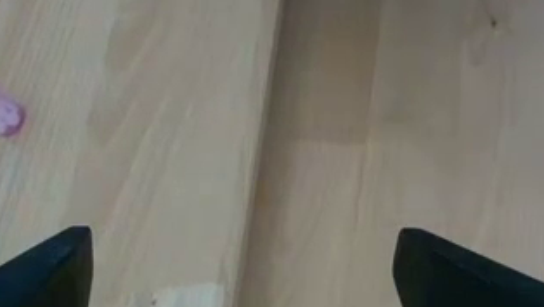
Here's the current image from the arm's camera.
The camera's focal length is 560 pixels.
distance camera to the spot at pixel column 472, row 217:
31 centimeters
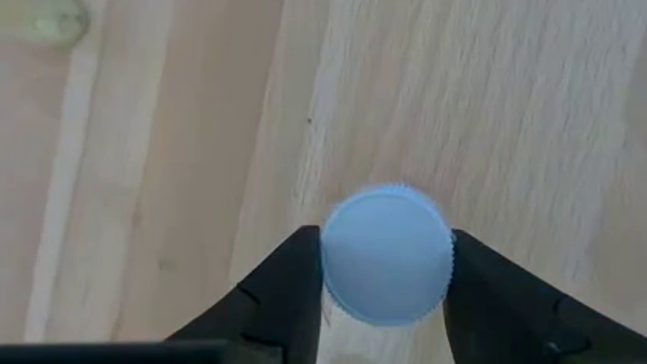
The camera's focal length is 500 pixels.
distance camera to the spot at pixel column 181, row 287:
22 centimeters
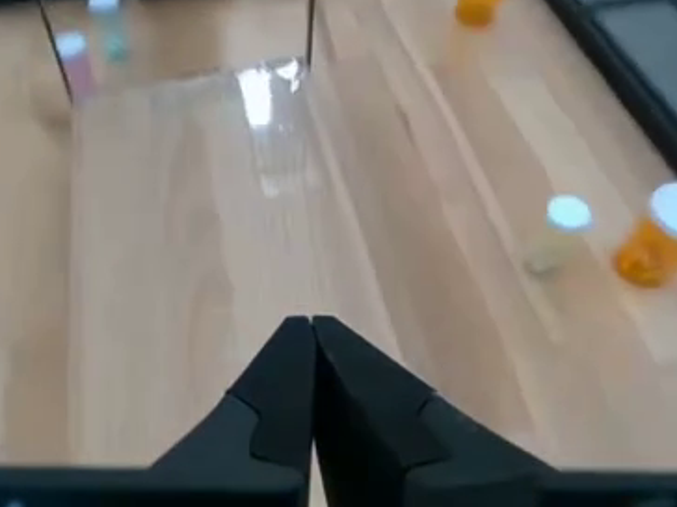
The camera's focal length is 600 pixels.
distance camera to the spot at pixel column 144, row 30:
59 centimeters
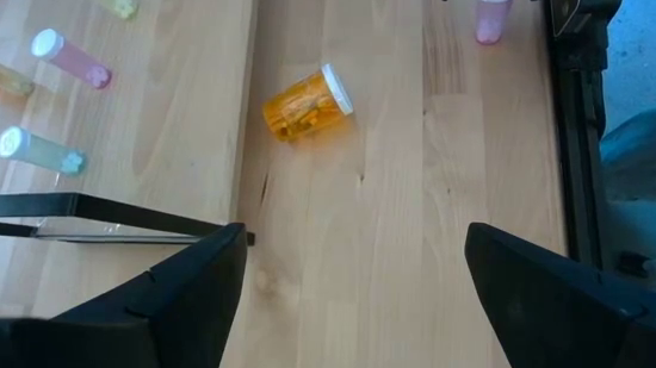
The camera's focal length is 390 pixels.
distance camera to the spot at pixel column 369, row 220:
31 centimeters
